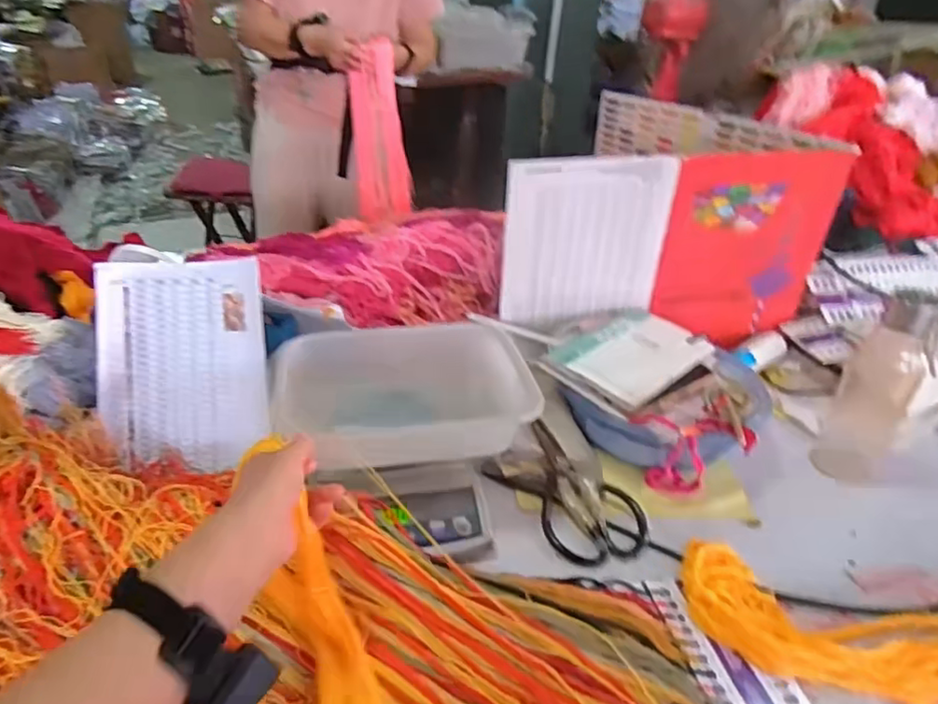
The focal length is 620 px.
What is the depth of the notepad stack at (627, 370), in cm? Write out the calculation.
Opposite edges: (538, 364), (716, 348)
Actual size ≈ 23.9 cm
Size in the image = √((716 - 538)² + (364 - 348)²) = 179 px
Distance = focal length × actual size / size in the image = 620 × 23.9 / 179 = 82.8 cm
